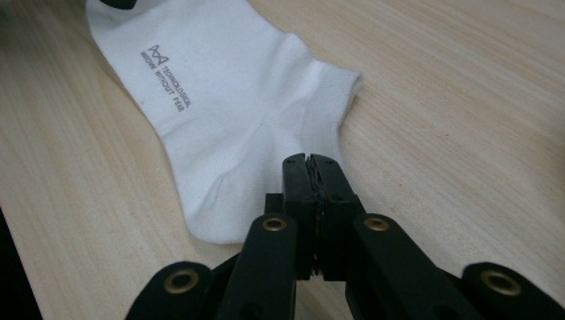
Depth of the sock @ [228, 100] from the viewer? -> The depth is 12.3 cm.
Please determine how far apart the sock @ [228, 100] and the spot at [39, 304] are. -> 10.6 cm
So how far away from us is the spot at [115, 256] in this picture? -> The spot at [115, 256] sits about 11.3 cm away.
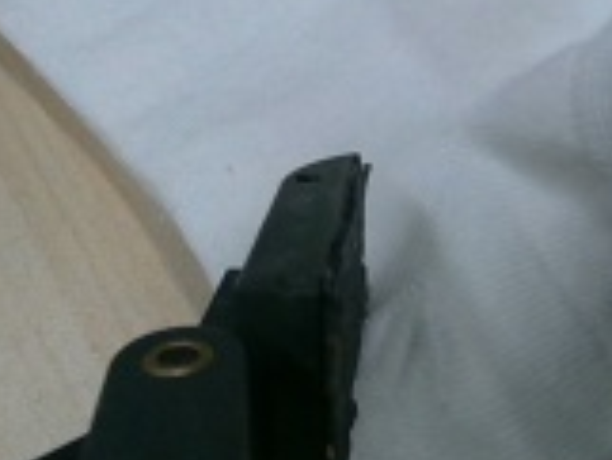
Depth of the spot at [522, 5] from the viewer? -> The depth is 10.7 cm.
Please determine how far apart the spot at [127, 423] and the spot at [85, 28] are. -> 9.0 cm
So how far away from us is the spot at [431, 24] in this picture? -> The spot at [431, 24] sits about 11.3 cm away.
